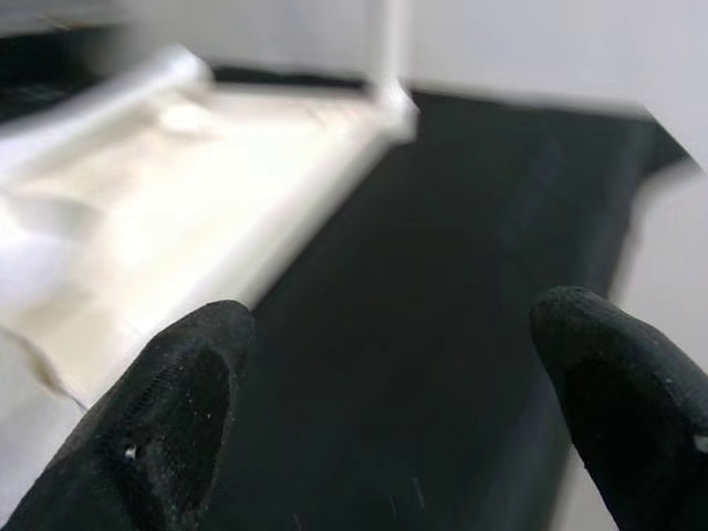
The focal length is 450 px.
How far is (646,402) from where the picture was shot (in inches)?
2.56

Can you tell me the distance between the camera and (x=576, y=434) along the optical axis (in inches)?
3.30

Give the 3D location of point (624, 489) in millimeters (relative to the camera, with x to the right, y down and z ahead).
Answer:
(42, 36, 70)

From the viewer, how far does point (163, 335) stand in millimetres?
78

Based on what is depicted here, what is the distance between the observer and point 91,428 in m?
0.06

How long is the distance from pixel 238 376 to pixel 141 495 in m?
0.03

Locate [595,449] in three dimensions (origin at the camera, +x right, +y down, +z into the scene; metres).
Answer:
(0.042, 0.033, 0.078)

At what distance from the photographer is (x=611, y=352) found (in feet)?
0.24

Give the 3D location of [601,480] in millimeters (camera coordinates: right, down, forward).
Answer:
(42, 38, 77)

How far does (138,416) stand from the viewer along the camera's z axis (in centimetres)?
6.1

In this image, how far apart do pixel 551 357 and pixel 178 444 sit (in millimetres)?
71

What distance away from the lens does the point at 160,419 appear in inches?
2.44

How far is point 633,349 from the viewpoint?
7.0 centimetres

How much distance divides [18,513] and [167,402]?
0.02 meters

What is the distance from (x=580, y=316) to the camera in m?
0.08
